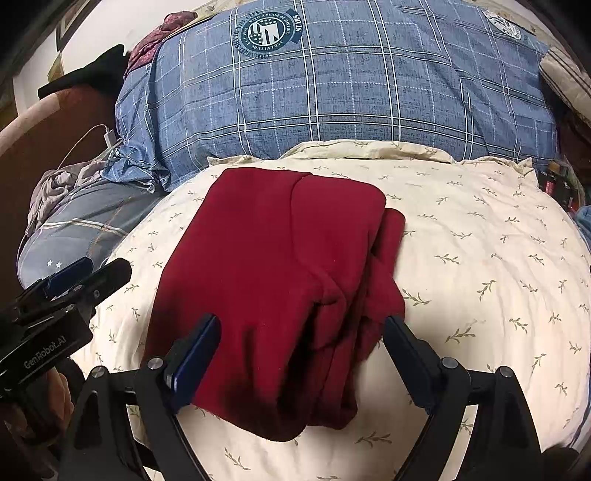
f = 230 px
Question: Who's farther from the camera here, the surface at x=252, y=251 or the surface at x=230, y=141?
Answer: Seen from the camera, of the surface at x=252, y=251 and the surface at x=230, y=141 the further one is the surface at x=230, y=141.

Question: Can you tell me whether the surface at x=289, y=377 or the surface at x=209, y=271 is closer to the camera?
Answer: Of the surface at x=289, y=377 and the surface at x=209, y=271, the one in front from the camera's view is the surface at x=289, y=377.

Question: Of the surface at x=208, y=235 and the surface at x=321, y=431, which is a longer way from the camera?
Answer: In this photo, of the surface at x=208, y=235 and the surface at x=321, y=431, the more distant one is the surface at x=208, y=235.

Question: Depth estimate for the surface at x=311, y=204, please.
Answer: The surface at x=311, y=204 sits 18.6 cm from the camera.

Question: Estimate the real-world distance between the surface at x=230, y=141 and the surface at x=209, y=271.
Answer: Between the surface at x=230, y=141 and the surface at x=209, y=271, the distance is 36.1 cm.

